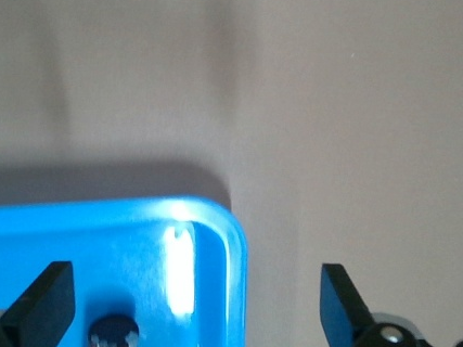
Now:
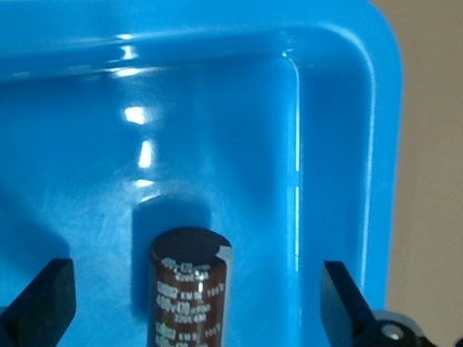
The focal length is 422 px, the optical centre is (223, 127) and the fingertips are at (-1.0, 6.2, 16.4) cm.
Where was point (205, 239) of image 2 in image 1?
[124, 324]
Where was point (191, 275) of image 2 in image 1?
out of view
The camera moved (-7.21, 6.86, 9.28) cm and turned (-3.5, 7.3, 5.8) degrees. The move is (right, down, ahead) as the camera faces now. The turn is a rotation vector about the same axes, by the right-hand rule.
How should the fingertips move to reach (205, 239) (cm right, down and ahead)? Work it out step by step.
In image 1: (124, 324)
Lens distortion: small
Without the rotation = (124, 324) rotated by (3.5, -7.3, -5.8) degrees = (89, 311)
Disparity in x = 89 − 205 = -116 px
Pixels from centre = 89 − 223 = -134 px
Depth = (focal length × move right − pixels from centre × move ahead) ÷ disparity = (422 × (-7.21) − (-134) × 9.28) ÷ (-116) = (-3042.62 − (-1243.52)) ÷ (-116) = -1799.1 ÷ (-116) = 15.5 cm
Right of the camera = (x − centre x) × depth ÷ focal length = (205 − 223) × 15.5 ÷ 422 = -0.7 cm
Down from the camera = (y − centre y) × depth ÷ focal length = (239 − 127) × 15.5 ÷ 422 = 4.1 cm
From the fingertips = (right, down, depth) − fingertips = (-0.7, 4.1, 15.5) − (-1.0, 6.2, 16.4) = (0.3, -2.1, -0.9) cm
Would closing now pinch that exact spot? no
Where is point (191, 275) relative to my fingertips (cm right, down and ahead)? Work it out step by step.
In image 1: out of view, so can't triangulate
Estimated depth ≈ 13.6 cm
Right of the camera = (x − centre x) × depth ÷ focal length = (191 − 223) × 13.6 ÷ 422 = -1.0 cm
Down from the camera = (y − centre y) × depth ÷ focal length = (275 − 127) × 13.6 ÷ 422 = 4.8 cm
From the fingertips = (right, down, depth) − fingertips = (-1.0, 4.8, 13.6) − (-1.0, 6.2, 16.4) = (0.0, -1.4, -2.8) cm
Would closing now pinch that exact spot? maybe
